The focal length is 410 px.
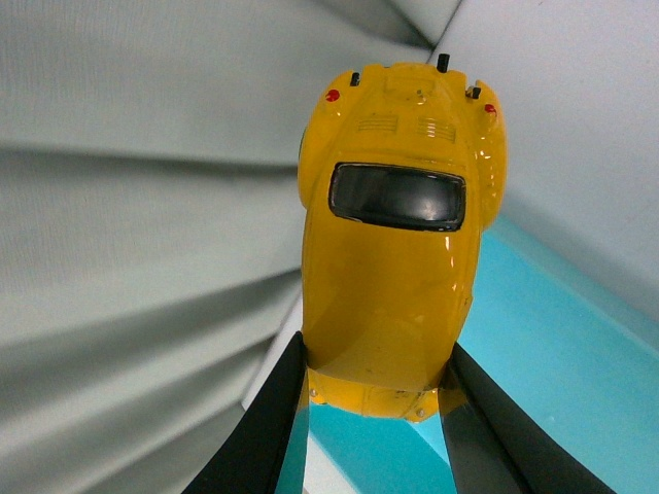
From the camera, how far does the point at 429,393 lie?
0.322ft

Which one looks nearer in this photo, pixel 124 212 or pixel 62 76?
pixel 62 76

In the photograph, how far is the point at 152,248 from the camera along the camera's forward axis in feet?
0.766

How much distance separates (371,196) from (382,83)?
0.084 ft

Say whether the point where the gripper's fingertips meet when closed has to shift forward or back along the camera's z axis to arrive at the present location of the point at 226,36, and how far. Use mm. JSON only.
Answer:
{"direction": "forward", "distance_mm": 82}

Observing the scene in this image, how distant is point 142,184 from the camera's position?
8.12 inches

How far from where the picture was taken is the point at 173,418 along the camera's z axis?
15.90 inches

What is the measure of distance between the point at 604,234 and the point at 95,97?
335 mm

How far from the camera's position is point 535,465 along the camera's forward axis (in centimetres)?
6.3

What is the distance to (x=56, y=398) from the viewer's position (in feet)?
0.839

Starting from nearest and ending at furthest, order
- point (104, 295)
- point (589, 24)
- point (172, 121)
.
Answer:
1. point (172, 121)
2. point (104, 295)
3. point (589, 24)

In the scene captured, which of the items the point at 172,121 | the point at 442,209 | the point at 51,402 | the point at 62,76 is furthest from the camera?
the point at 51,402

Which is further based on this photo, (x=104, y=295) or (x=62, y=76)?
(x=104, y=295)

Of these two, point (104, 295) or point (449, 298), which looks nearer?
point (449, 298)

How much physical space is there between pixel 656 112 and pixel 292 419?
334 millimetres

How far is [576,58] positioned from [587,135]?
57mm

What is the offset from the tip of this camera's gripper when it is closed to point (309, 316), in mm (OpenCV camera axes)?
(-13, -8, -14)

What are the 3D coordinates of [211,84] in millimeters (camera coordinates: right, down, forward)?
(-55, -79, 192)

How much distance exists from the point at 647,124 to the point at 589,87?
0.046 meters

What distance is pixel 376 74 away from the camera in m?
0.088

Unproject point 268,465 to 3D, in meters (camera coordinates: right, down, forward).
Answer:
(-0.009, 0.033, 0.063)

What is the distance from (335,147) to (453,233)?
0.029m

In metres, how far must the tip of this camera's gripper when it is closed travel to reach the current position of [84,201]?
0.154

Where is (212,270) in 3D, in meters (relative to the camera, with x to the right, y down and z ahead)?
(-0.082, 0.012, 0.291)

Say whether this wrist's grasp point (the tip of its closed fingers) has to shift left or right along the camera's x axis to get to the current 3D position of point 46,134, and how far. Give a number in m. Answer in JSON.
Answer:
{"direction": "left", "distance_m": 0.116}

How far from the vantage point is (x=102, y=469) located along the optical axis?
1.173 feet

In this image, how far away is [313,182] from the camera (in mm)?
88
